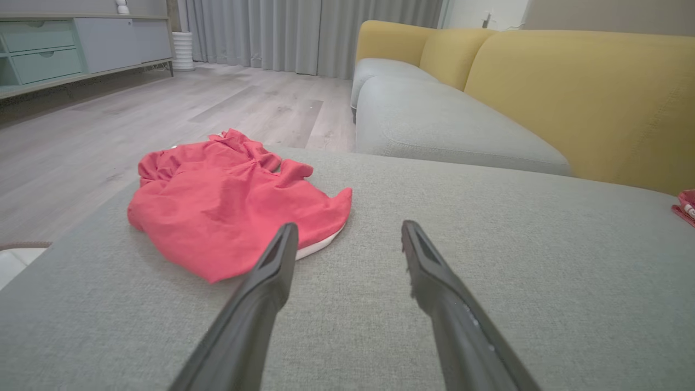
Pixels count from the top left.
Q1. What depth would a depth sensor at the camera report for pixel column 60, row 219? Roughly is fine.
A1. approx. 0.8 meters

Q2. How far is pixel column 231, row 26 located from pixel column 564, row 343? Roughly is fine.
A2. approx. 4.3 meters

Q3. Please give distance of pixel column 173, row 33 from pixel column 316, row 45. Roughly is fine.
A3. approx. 1.6 meters

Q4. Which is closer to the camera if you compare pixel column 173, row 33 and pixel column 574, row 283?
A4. pixel column 574, row 283

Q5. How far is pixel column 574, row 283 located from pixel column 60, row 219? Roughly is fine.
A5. approx. 1.3 meters

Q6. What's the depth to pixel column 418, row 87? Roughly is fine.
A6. approx. 1.3 meters

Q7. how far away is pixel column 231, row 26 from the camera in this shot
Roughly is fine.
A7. approx. 3.4 meters

